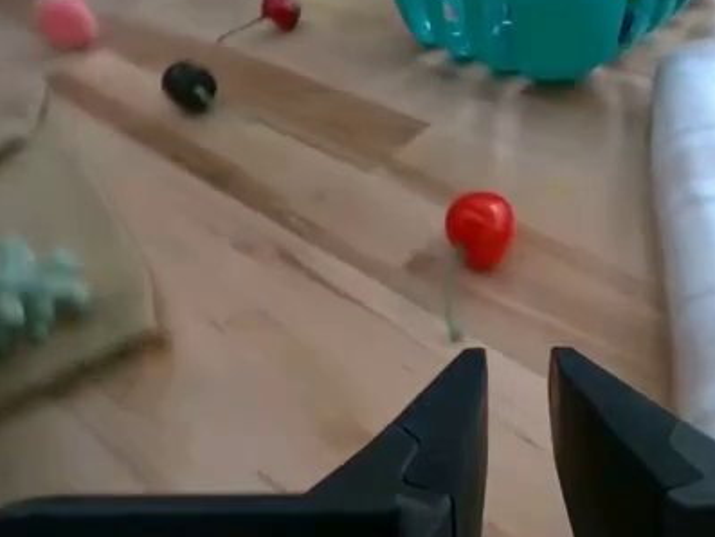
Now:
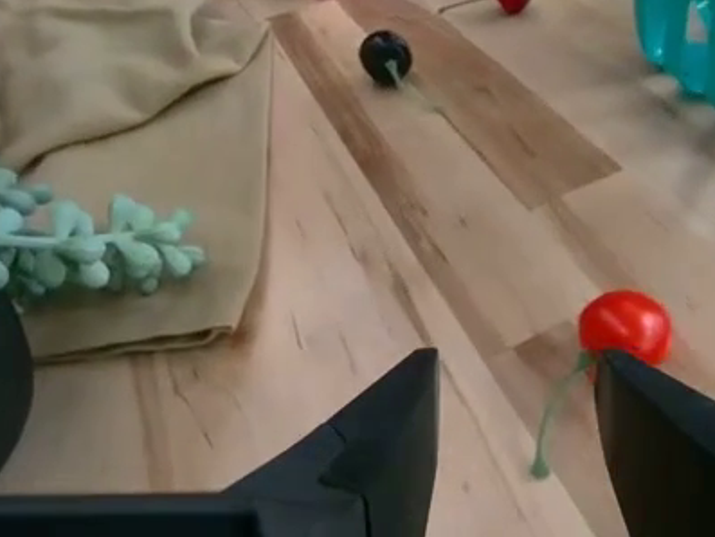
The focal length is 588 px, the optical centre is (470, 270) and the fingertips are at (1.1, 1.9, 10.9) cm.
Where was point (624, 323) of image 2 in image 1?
[479, 213]
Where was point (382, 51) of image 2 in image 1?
[186, 79]
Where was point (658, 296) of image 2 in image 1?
[496, 191]
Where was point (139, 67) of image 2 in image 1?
out of view
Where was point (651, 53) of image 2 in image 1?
[419, 34]
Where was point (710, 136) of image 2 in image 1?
[486, 85]
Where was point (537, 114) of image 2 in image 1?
[345, 102]
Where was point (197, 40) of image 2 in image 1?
out of view
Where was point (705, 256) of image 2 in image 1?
[514, 168]
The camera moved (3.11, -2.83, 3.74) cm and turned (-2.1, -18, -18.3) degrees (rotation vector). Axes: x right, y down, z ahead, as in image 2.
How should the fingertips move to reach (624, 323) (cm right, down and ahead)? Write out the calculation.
Same point in image 1: (479, 213)
Lens distortion: small
Corrected for the turn = (479, 213) rotated by (2.1, 18, 18.3) degrees = (691, 224)
Disparity in y = 224 − 323 = -99 px
Pixels from centre = 224 − 270 = -46 px
Depth = (focal length × move down − pixels from centre × move ahead) ÷ disparity = (588 × (-2.83) − (-46) × 3.74) ÷ (-99) = (-1664.04 − (-172.04)) ÷ (-99) = -1492 ÷ (-99) = 15.1 cm
Right of the camera = (x − centre x) × depth ÷ focal length = (624 − 470) × 15.1 ÷ 588 = 4.0 cm
Down from the camera = (y − centre y) × depth ÷ focal length = (323 − 270) × 15.1 ÷ 588 = 1.4 cm
From the fingertips = (right, down, depth) − fingertips = (4.0, 1.4, 15.1) − (1.1, 1.9, 10.9) = (2.9, -0.5, 4.2) cm
Would the fingertips close on that exact spot? no
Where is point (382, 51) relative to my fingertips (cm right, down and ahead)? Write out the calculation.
Same point in image 1: (186, 79)
Lens distortion: small
Corrected for the turn = (186, 79) rotated by (2.1, 18, 18.3) degrees = (455, 24)
Disparity in x = 455 − 382 = 73 px
Pixels from centre = 455 − 470 = -15 px
Depth = (focal length × move right − pixels from centre × move ahead) ÷ disparity = (588 × 3.11 − (-15) × 3.74) ÷ 73 = (1828.68 − (-56.1)) ÷ 73 = 1884.78 ÷ 73 = 25.8 cm
Right of the camera = (x − centre x) × depth ÷ focal length = (382 − 470) × 25.8 ÷ 588 = -3.9 cm
Down from the camera = (y − centre y) × depth ÷ focal length = (51 − 270) × 25.8 ÷ 588 = -9.6 cm
From the fingertips = (right, down, depth) − fingertips = (-3.9, -9.6, 25.8) − (1.1, 1.9, 10.9) = (-5.0, -11.5, 14.9) cm
Would the fingertips close on that exact spot? no
